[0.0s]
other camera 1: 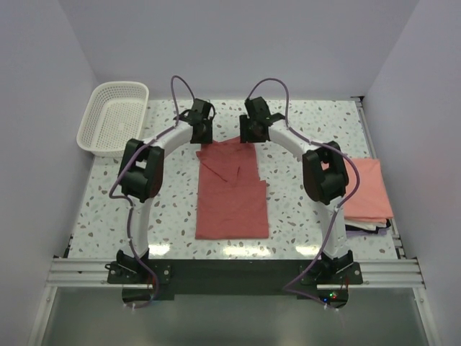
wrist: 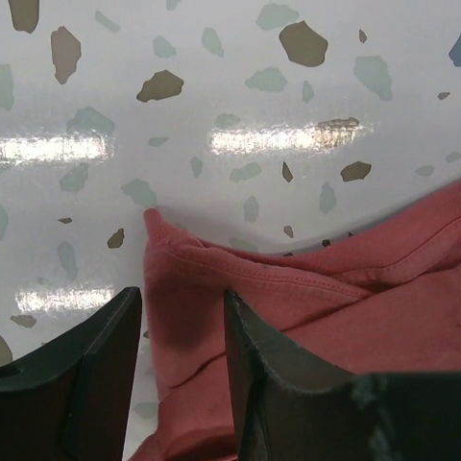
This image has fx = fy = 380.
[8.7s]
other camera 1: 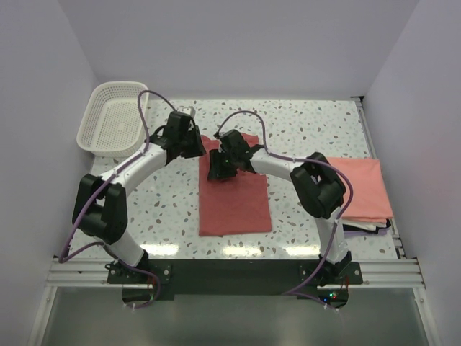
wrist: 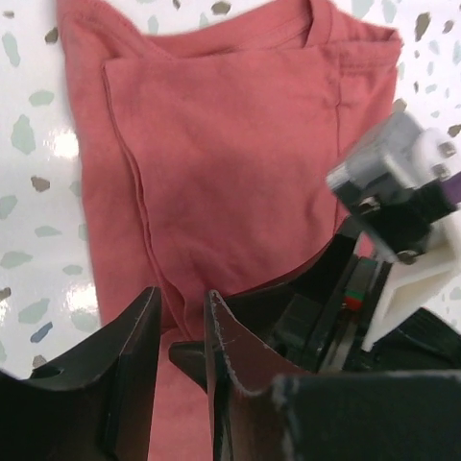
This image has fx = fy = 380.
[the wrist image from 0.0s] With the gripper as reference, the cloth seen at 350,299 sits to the right.
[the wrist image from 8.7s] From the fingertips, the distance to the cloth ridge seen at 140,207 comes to 0.10 m.
